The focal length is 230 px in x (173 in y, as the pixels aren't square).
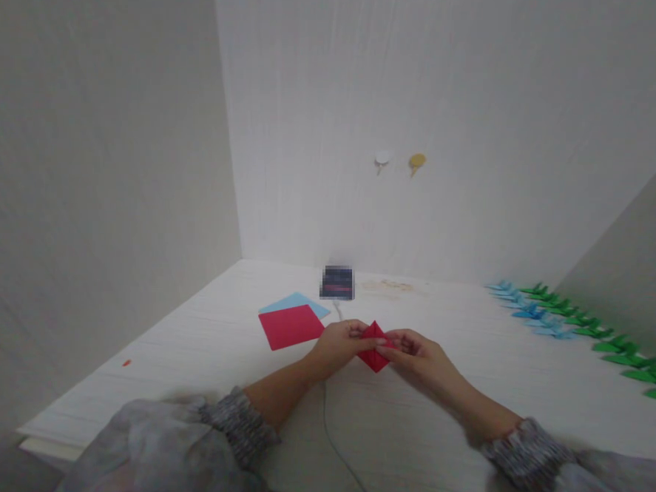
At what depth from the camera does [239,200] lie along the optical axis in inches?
23.05

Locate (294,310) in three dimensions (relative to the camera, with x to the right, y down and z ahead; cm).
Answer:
(-6.9, 17.3, 45.6)

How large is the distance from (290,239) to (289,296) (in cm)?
21.4

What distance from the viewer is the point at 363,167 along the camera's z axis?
0.508 meters

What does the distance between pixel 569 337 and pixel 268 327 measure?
1.893 ft

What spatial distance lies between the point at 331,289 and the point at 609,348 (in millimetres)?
538

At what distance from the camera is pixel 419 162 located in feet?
1.617

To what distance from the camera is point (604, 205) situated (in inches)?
20.68

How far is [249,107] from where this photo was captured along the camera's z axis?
472 mm

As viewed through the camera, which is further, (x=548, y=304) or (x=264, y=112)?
(x=548, y=304)

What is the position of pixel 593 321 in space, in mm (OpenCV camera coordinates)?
(538, 205, 487)

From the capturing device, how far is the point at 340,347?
0.291 meters

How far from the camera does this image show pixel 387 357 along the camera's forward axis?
1.021ft

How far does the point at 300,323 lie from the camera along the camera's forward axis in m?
0.423

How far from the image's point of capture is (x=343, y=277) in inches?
24.30

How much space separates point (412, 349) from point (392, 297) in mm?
203

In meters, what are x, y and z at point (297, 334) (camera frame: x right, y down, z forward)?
(-0.054, 0.204, 0.394)

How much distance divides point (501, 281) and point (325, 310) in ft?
1.636

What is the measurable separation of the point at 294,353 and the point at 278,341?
0.038 meters
